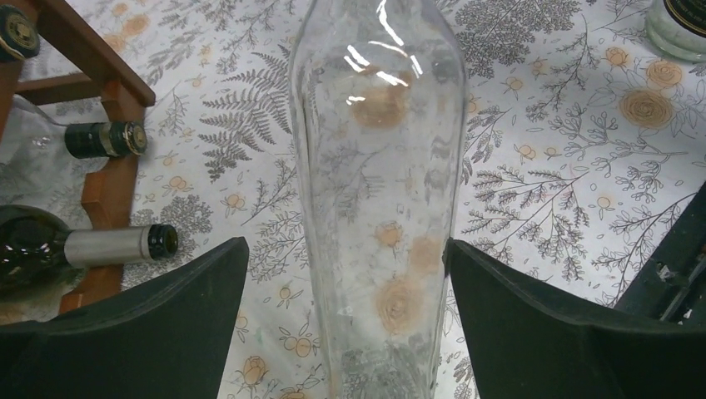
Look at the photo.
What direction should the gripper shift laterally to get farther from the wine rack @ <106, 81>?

Right.

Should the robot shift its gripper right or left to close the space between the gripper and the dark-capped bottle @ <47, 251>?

Left.

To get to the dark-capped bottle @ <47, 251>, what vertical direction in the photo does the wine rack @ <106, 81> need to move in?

Down.

